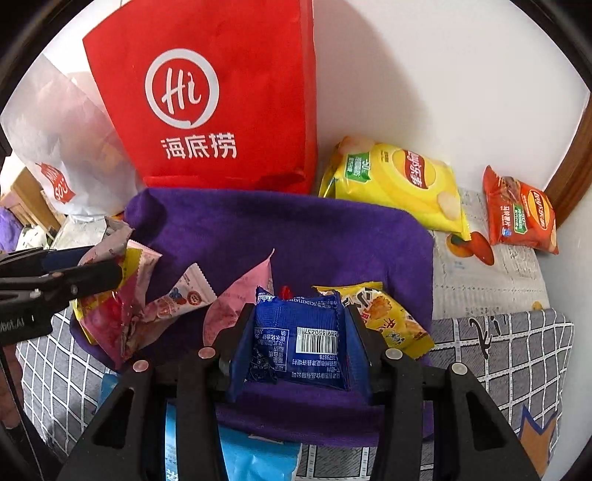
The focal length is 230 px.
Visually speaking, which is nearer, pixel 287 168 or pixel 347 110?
pixel 287 168

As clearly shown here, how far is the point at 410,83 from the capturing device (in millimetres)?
192

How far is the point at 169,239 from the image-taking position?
0.239 m

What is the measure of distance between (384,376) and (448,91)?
308 millimetres

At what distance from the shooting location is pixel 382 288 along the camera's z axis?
7.57 inches

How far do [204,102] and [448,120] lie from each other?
0.947 ft

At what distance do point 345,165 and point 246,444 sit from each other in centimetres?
25.8

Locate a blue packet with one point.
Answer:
[300,340]

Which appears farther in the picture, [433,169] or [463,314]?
[433,169]

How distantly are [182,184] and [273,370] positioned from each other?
23.8 cm

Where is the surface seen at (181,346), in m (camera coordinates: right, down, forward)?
(-0.105, 0.085, 0.171)

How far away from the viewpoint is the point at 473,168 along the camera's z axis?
262mm

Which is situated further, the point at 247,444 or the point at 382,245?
the point at 382,245

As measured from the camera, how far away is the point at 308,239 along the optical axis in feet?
0.744

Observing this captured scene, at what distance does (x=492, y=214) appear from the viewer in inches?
9.18

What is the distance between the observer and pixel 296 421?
134 millimetres

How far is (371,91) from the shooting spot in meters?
0.216

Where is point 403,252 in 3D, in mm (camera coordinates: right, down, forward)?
(96, 1, 198)
